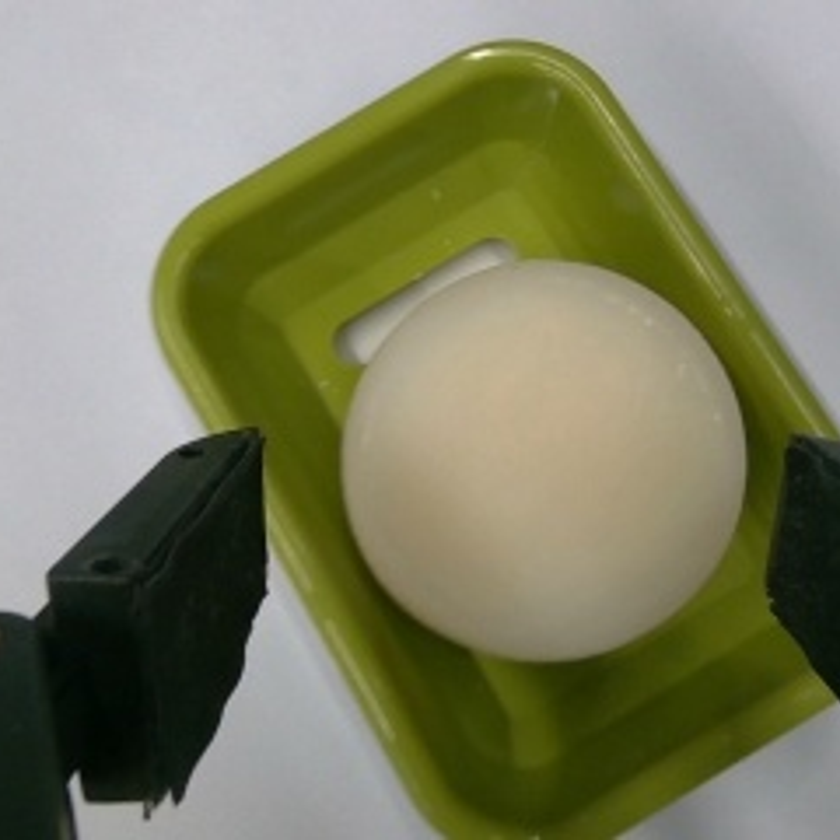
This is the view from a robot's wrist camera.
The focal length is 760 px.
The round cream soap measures 6 centimetres across.
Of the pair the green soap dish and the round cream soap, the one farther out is the green soap dish.
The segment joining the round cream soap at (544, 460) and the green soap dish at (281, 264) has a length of 7 centimetres.
